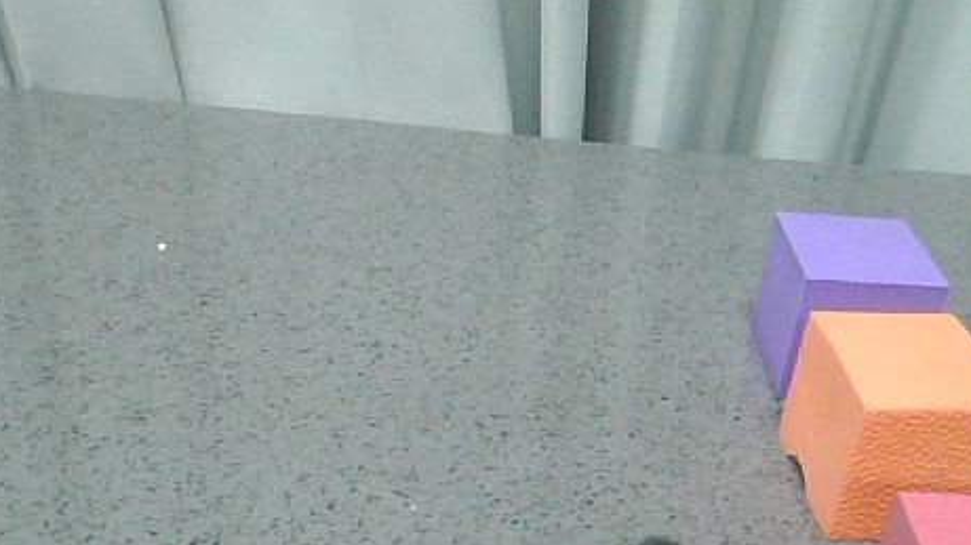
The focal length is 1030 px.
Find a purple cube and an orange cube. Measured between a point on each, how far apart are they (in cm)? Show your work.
Purple cube: at (835, 264), depth ~ 42.7 cm
Orange cube: at (902, 405), depth ~ 34.6 cm
Gap in the image plane ~ 5.7 cm
Depth gap = 42.7 - 34.6 = 8.1 cm
Total distance = sqrt(gap in the image plane**2 + depth gap**2) = sqrt(5.7**2 + 8.1**2) = 9.9 cm
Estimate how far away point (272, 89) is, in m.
0.634
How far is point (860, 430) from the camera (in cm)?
34.7
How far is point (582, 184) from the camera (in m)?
0.604
